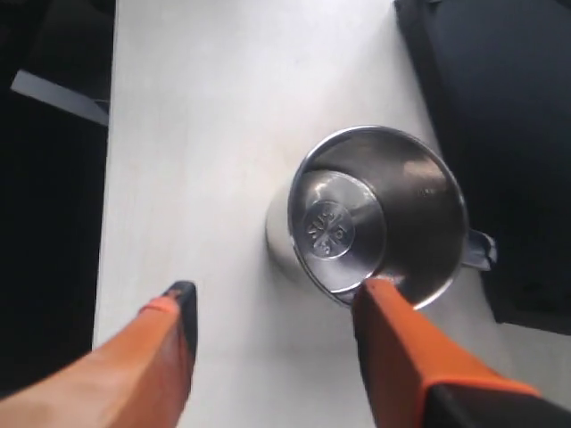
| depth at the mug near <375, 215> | 10 in. |
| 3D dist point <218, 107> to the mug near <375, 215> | 5 in. |
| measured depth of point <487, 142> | 11 in. |
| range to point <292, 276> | 10 in. |
